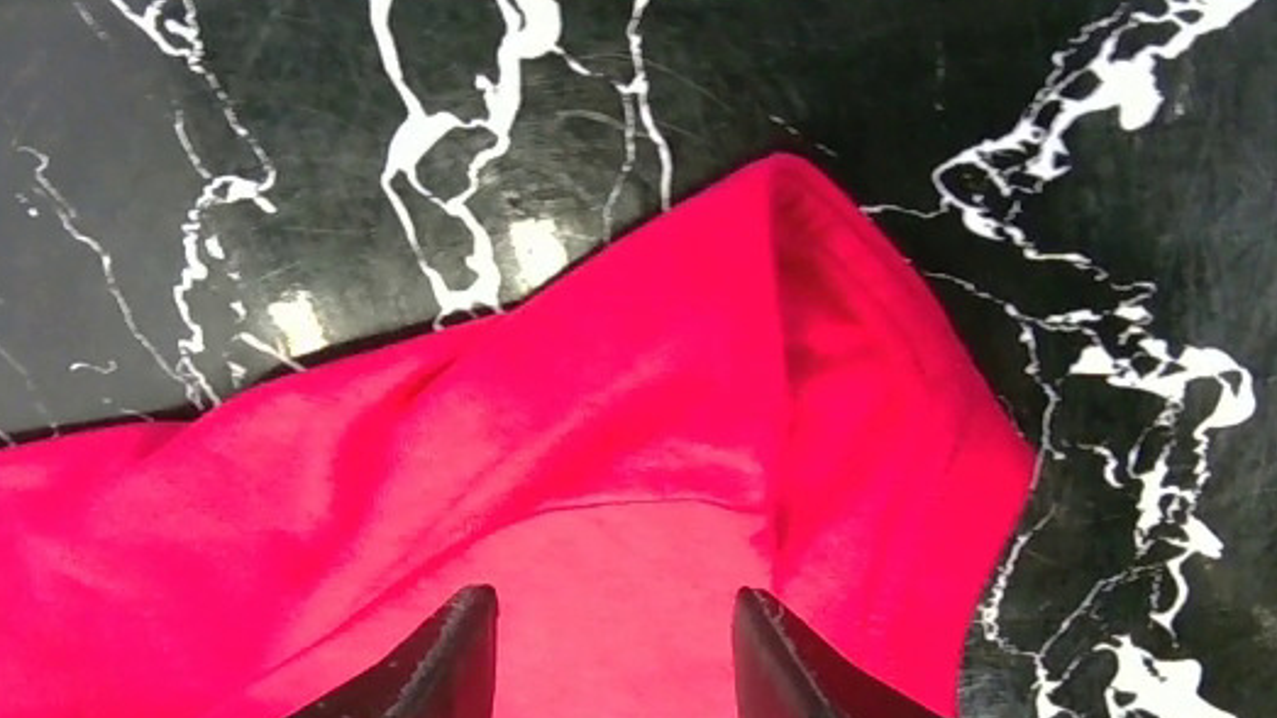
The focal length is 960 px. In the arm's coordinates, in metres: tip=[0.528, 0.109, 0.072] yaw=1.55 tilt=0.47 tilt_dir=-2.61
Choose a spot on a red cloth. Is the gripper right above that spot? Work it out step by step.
Red cloth: at (745, 399)
Spot straight below the gripper: (673, 479)
Offset right in the image ≈ 0.014 m
Offset up in the image ≈ 0.019 m
Image right, in the arm's axes = (cos(yaw), sin(yaw)) = (cos(1.55), sin(1.55)) = (0.021, 1.000)
Image up, in the arm's axes = (-sin(yaw), cos(yaw)) = (-1.000, 0.021)
Move = offset right × image right + offset up × image up = 0.014 × (0.021, 1.000) + 0.019 × (-1.000, 0.021) = (-0.019, 0.014) m
New position = tip + move = (0.528, 0.109) + (-0.019, 0.014) = (0.509, 0.123) m
Length of the move = √((-0.019)² + 0.014²) = 0.024 m
Lined up (within 0.02 m)? 0.024 ≥ 0.02, so no
